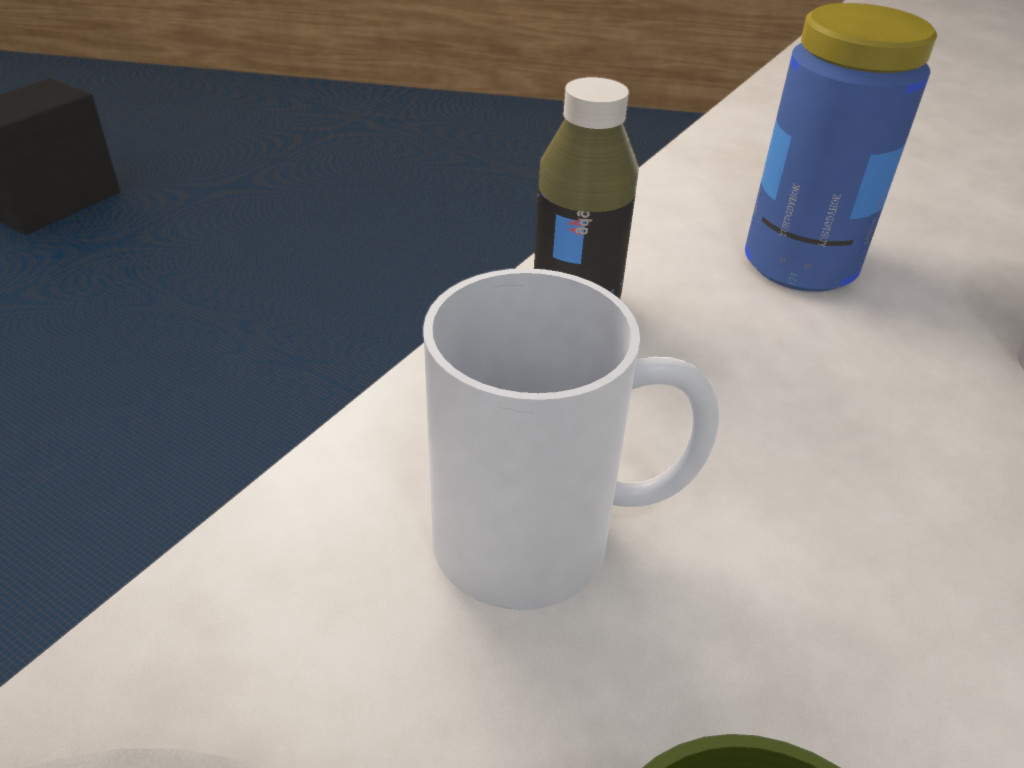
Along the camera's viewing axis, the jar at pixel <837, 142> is 450 millimeters out.
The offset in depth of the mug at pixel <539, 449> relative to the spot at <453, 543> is -48 millimeters.
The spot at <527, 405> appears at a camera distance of 268 millimeters.
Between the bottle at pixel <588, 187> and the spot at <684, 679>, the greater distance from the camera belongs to the bottle at pixel <588, 187>.
